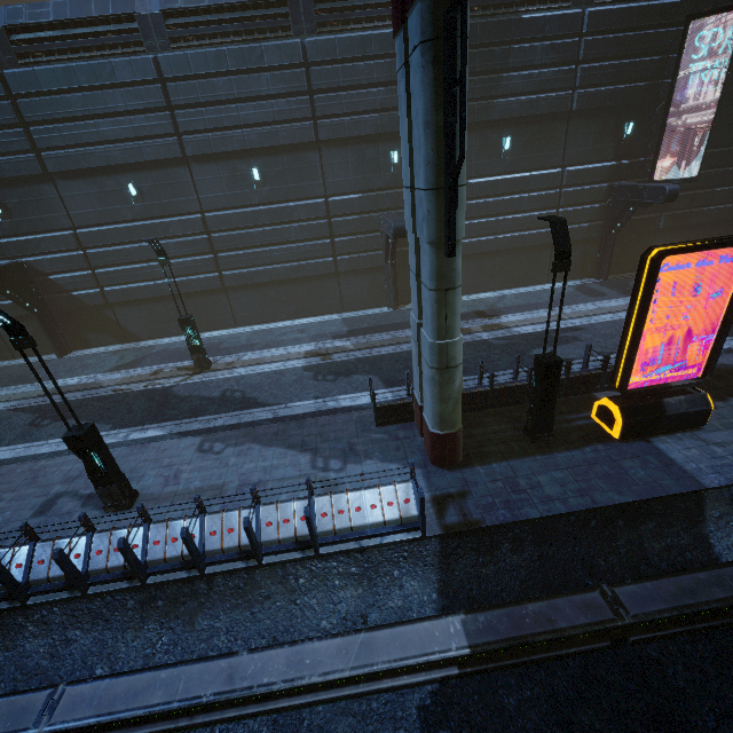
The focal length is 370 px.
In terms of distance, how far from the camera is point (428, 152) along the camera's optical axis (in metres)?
6.16

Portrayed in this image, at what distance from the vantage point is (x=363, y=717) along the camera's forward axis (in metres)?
6.22

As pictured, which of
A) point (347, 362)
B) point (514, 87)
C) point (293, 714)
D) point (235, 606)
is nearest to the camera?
point (293, 714)

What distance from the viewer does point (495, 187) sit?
1842 centimetres

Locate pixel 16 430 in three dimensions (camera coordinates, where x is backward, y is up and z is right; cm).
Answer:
(-1347, -234, -1286)

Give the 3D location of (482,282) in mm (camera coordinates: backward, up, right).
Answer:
(-20906, 4802, 6631)

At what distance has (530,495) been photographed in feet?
27.9

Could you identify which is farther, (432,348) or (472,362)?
(472,362)

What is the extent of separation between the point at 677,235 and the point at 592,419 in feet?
58.1

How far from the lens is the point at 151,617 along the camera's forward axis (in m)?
7.55

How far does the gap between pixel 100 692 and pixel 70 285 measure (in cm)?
1852

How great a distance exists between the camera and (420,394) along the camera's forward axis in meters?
9.87

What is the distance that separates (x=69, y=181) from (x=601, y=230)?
26.5 m

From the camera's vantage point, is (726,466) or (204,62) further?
(204,62)

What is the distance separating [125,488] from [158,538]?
7.63ft

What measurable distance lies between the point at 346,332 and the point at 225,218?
804 cm

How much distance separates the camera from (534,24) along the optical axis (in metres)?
15.6

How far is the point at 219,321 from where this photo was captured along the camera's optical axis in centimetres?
2027

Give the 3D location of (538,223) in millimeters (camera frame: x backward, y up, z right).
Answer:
(-19500, 7587, 9171)

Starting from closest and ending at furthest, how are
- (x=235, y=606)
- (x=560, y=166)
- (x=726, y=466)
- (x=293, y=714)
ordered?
1. (x=293, y=714)
2. (x=235, y=606)
3. (x=726, y=466)
4. (x=560, y=166)

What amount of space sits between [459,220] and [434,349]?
8.59 feet

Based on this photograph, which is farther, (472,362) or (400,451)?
(472,362)

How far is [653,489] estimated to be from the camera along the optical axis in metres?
8.27
